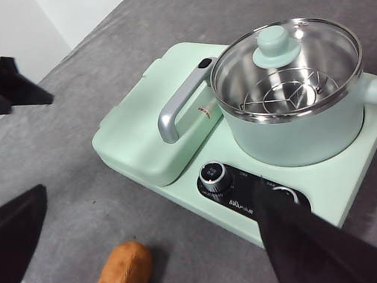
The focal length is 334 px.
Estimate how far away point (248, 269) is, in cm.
38.3
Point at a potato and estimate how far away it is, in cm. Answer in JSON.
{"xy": [123, 268], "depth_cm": 40.0}
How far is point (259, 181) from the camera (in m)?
0.387
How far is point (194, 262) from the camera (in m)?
0.417
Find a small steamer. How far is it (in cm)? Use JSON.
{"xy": [296, 126], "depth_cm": 33.1}
